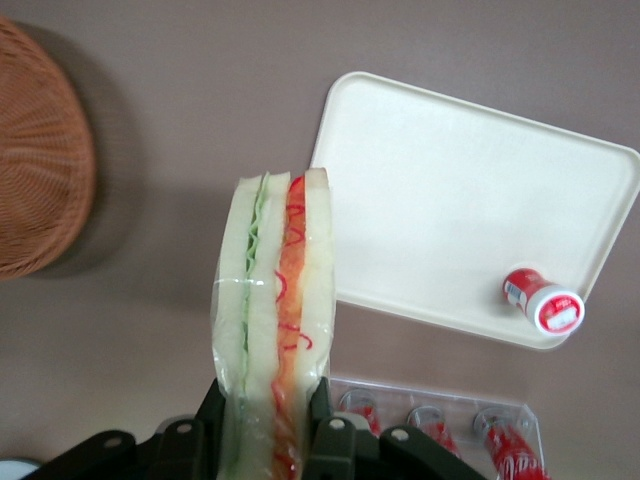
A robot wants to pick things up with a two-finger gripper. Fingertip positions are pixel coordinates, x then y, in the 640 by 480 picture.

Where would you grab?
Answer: [[520, 326], [566, 277]]

